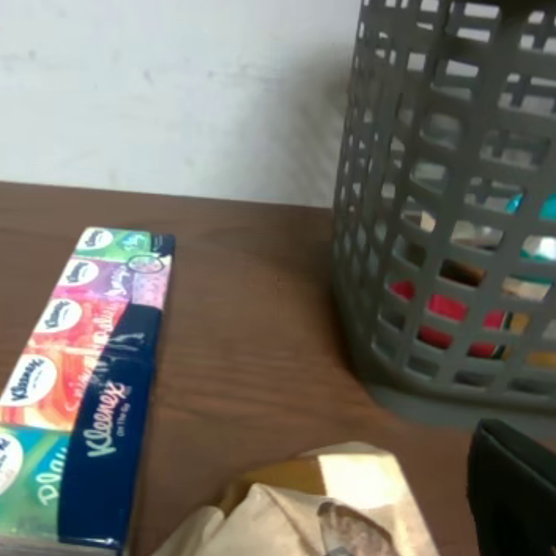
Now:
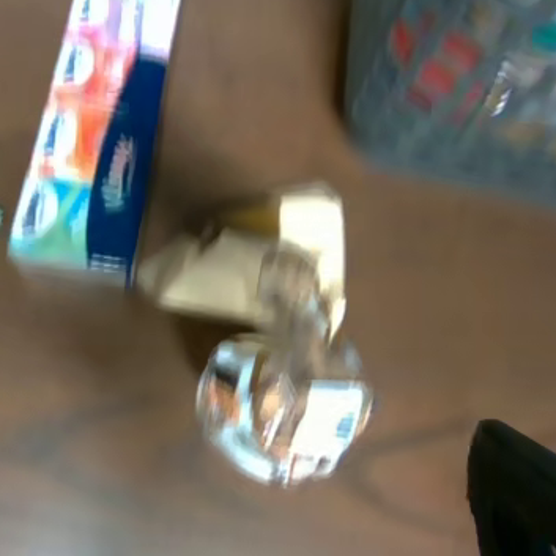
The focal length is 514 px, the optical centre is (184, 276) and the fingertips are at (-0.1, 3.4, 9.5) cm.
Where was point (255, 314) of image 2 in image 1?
out of view
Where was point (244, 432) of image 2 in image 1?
out of view
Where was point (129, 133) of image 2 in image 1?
[121, 373]
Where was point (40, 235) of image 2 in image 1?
out of view
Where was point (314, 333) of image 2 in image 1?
out of view
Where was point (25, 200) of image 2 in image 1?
out of view
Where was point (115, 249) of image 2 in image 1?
[102, 512]
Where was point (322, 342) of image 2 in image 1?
out of view
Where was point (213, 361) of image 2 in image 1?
out of view
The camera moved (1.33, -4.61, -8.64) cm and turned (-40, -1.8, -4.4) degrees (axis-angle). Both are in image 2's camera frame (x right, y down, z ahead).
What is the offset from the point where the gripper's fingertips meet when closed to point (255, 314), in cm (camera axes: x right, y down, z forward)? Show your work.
Match in image 1: out of view, so can't triangulate
Depth by eye ≈ 30.9 cm
Right of the camera = (x − centre x) × depth ÷ focal length = (255 − 184) × 30.9 ÷ 514 = 4.3 cm
Down from the camera = (y − centre y) × depth ÷ focal length = (314 − 276) × 30.9 ÷ 514 = 2.3 cm
Offset = (right, down, depth) − fingertips = (4.3, 2.3, 30.9) − (-0.1, 3.4, 9.5) = (4.4, -1.1, 21.4) cm
Between the fingers? no
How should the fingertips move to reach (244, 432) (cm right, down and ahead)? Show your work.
Match in image 1: out of view, so can't triangulate
Depth by eye ≈ 27.0 cm
Right of the camera = (x − centre x) × depth ÷ focal length = (244 − 184) × 27.0 ÷ 514 = 3.2 cm
Down from the camera = (y − centre y) × depth ÷ focal length = (432 − 276) × 27.0 ÷ 514 = 8.2 cm
Offset = (right, down, depth) − fingertips = (3.2, 8.2, 27.0) − (-0.1, 3.4, 9.5) = (3.3, 4.8, 17.5) cm
Between the fingers? no
